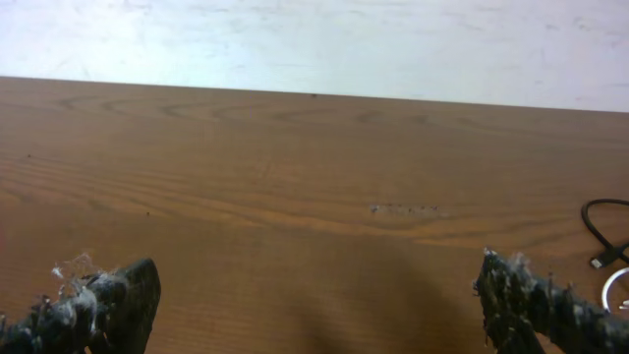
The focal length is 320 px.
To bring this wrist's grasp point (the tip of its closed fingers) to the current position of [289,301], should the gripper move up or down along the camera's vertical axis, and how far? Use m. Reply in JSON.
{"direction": "down", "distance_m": 0.065}

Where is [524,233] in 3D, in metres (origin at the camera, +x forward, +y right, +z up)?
(0.311, 0.209, -0.057)

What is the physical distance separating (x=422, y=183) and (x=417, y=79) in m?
0.255

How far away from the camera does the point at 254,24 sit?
53.1 cm

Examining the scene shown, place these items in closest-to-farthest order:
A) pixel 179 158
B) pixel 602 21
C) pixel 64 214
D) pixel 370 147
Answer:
1. pixel 64 214
2. pixel 179 158
3. pixel 370 147
4. pixel 602 21

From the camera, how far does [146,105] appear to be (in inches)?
21.45

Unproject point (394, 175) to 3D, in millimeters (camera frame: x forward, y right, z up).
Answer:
(388, 101, 0)

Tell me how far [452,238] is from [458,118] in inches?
10.90

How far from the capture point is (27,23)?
587 mm

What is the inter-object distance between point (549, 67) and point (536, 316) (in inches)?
23.67

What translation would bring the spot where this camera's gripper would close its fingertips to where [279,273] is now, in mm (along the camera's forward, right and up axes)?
(178, -27, -49)

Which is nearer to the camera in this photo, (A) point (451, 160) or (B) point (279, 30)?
(A) point (451, 160)

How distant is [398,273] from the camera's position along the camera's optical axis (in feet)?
0.896

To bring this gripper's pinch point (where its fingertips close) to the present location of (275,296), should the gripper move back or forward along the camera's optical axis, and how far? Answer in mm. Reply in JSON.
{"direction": "forward", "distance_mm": 162}

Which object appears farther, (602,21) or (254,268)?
(602,21)

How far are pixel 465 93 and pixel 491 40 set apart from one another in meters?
0.090

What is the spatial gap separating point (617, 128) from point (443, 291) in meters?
0.461

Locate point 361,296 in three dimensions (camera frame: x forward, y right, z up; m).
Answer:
(0.256, 0.040, -0.097)

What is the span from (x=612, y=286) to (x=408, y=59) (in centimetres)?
40.5

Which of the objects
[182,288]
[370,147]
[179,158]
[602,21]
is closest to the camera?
[182,288]

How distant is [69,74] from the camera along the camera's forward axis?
63.2cm

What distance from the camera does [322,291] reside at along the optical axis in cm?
26.0

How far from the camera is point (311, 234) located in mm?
310

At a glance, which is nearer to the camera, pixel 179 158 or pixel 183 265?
pixel 183 265

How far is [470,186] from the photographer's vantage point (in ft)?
1.218

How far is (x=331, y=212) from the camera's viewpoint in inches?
13.17

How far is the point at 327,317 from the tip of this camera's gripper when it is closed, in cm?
16.4
